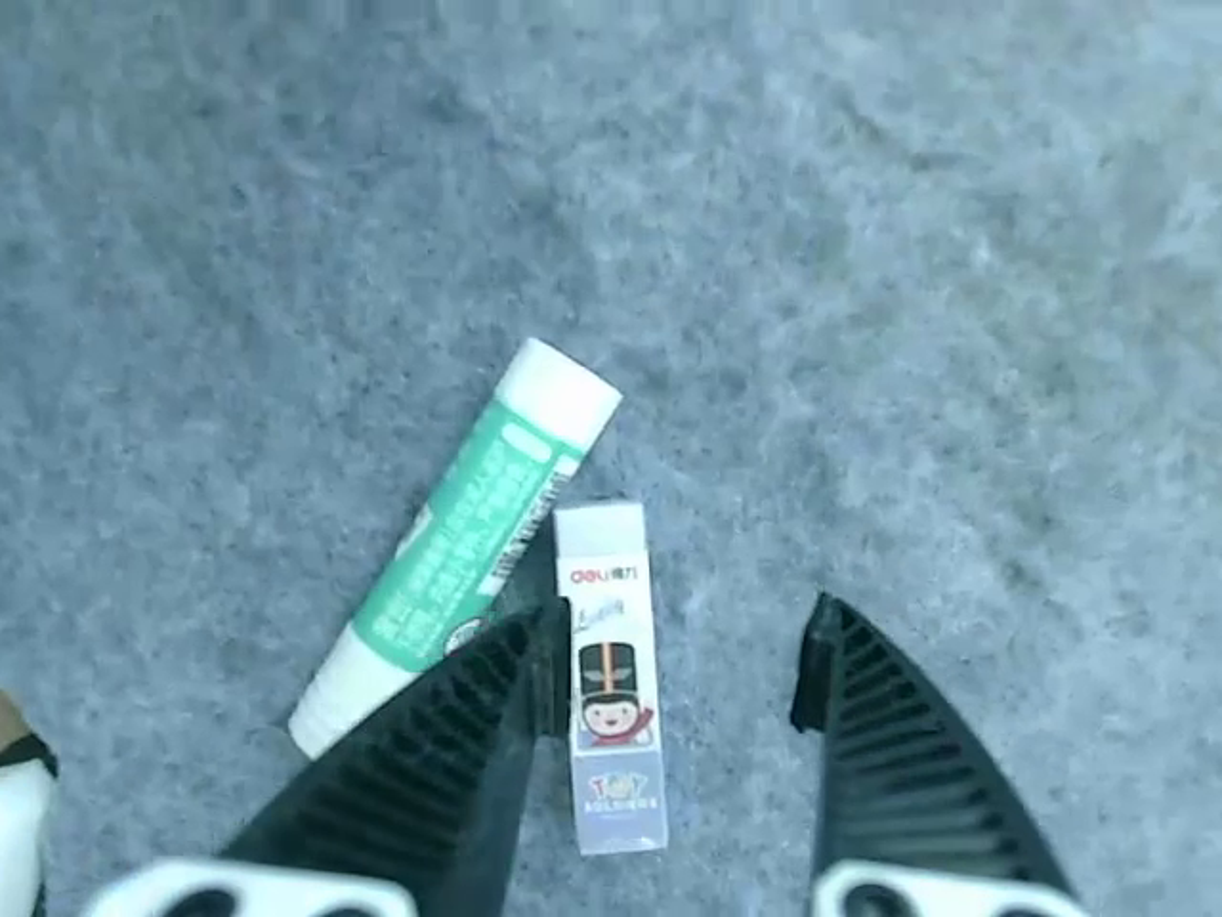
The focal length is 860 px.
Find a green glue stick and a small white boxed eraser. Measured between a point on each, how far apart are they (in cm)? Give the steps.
Green glue stick: at (468, 545), depth ≈ 14.7 cm
Small white boxed eraser: at (611, 698), depth ≈ 14.2 cm
Gap in the image plane ≈ 3.5 cm
Depth gap = 14.7 − 14.2 = 0.5 cm
Distance = √(gap in the image plane² + depth gap²) = √(3.5² + 0.5²) = 3.5 cm
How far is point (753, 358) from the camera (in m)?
0.160
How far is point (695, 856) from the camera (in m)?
0.159
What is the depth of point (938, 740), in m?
0.097
